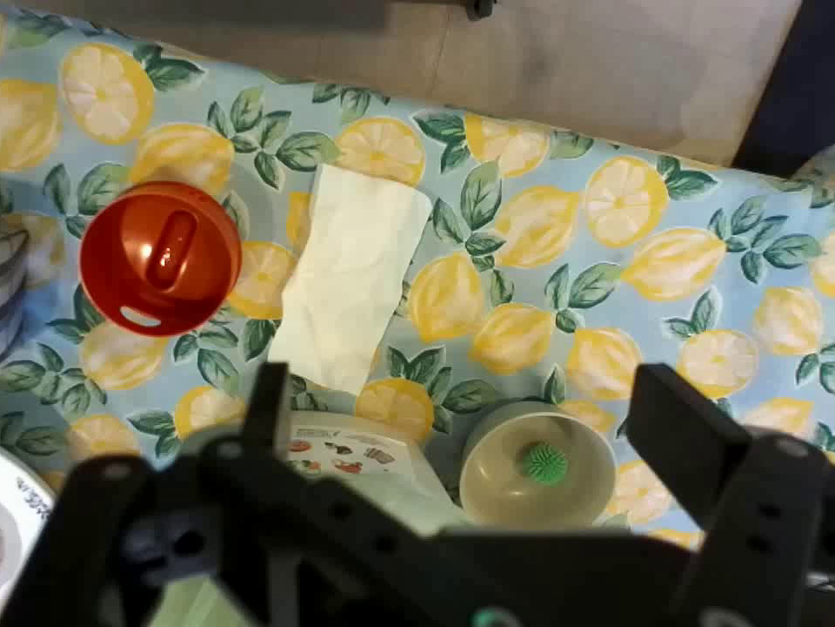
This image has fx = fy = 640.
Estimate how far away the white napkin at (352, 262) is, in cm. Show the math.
True size ≈ 19.5 cm
Edge pixels: (318, 383), (377, 179)
Size in the image = sqrt((377 - 318)^2 + (383 - 179)^2) = 212 px
Distance from the camera = focal length * true size / size in the image = 640 * 19.5 / 212 = 58.9 cm
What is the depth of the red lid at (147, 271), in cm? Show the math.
True size ≈ 13.0 cm
Edge pixels: (104, 315), (216, 203)
Size in the image = sqrt((216 - 104)^2 + (315 - 203)^2) = 158 px
Distance from the camera = focal length * true size / size in the image = 640 * 13.0 / 158 = 52.7 cm
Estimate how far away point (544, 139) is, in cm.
54.9
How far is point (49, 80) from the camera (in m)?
0.52
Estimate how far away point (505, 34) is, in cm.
122.6
